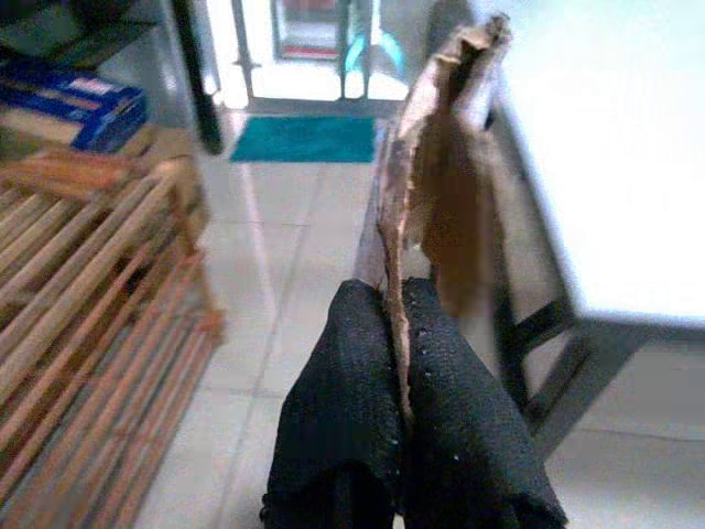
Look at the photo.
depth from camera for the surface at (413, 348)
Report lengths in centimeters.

6.9 centimeters

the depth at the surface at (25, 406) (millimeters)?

520 millimeters

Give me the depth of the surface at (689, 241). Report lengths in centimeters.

20.8 centimeters

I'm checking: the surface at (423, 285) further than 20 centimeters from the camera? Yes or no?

no

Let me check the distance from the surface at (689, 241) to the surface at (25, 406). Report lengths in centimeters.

64.6 centimeters

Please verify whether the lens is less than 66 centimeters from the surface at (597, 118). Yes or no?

yes

